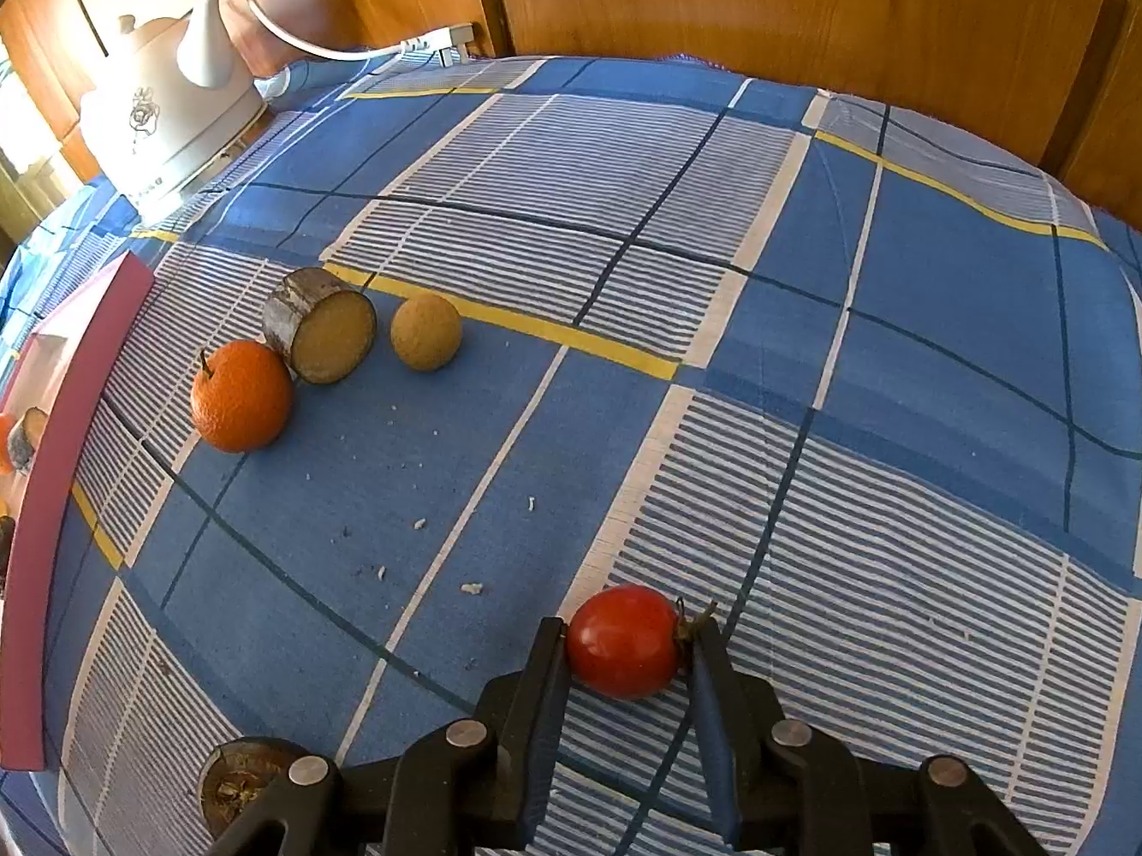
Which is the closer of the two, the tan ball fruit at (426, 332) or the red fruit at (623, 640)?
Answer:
the red fruit
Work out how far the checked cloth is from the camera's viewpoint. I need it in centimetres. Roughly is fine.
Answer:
around 14 centimeters
